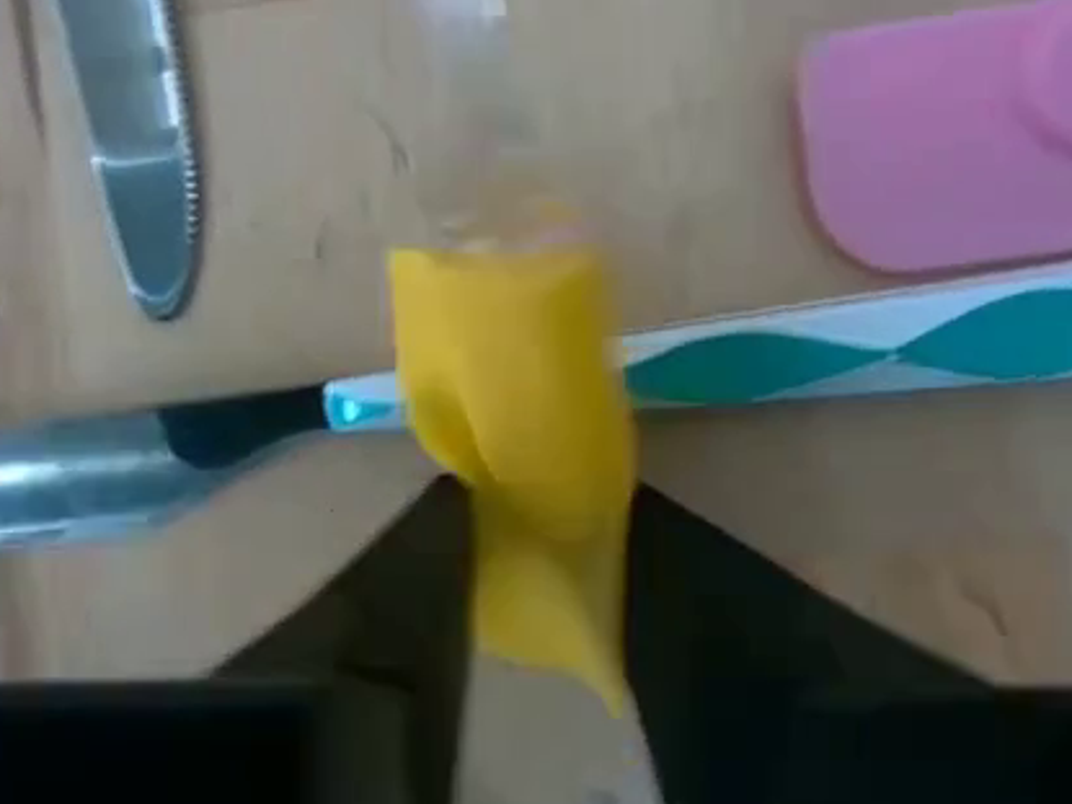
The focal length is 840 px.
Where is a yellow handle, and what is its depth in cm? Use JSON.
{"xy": [512, 396], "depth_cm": 9.3}
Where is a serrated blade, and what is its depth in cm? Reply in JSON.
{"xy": [135, 138], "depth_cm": 11.3}
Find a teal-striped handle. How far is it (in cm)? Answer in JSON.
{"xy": [949, 337], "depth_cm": 9.5}
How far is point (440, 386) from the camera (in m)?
0.097
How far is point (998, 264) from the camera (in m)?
0.102
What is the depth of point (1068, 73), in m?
0.098
